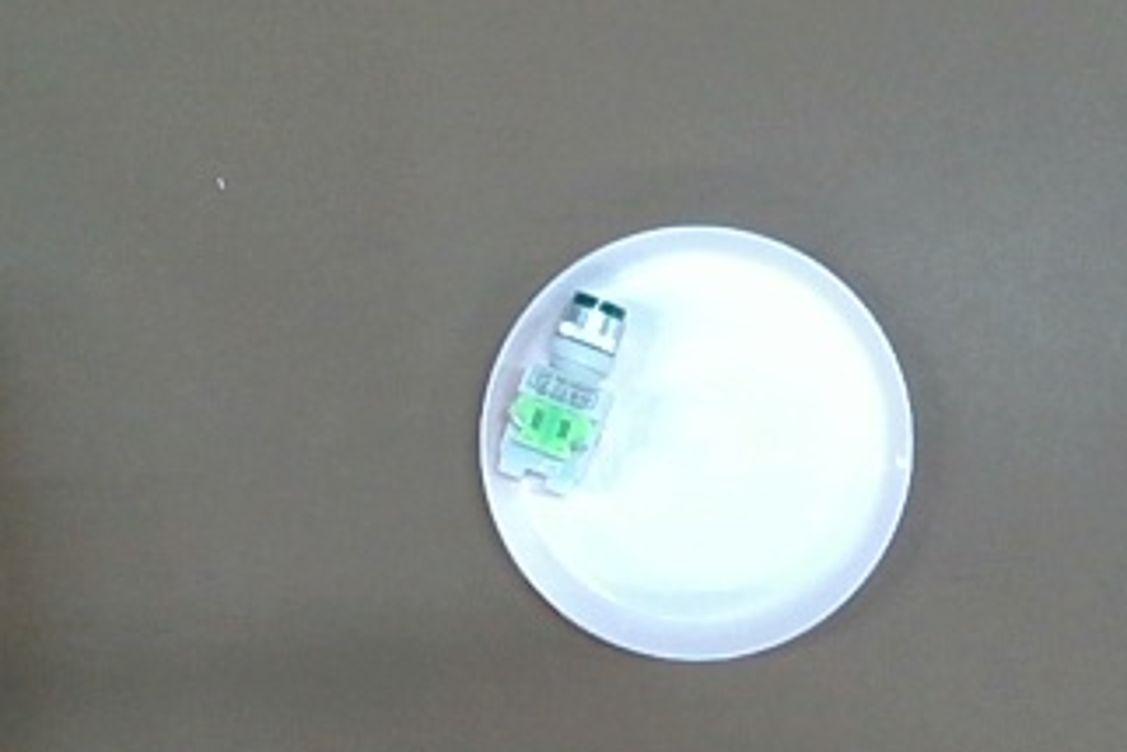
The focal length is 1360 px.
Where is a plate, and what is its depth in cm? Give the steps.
Location: (743, 491)
Edges: (481, 444), (911, 444)
Span in pixels = 911 - 481 = 430 px
Actual span ~ 18.4 cm
Distance = focal length * actual span / span in pixels = 1360 * 18.4 / 430 = 58.2 cm
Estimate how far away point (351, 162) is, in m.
0.58
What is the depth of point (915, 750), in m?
0.60
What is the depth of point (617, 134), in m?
0.58
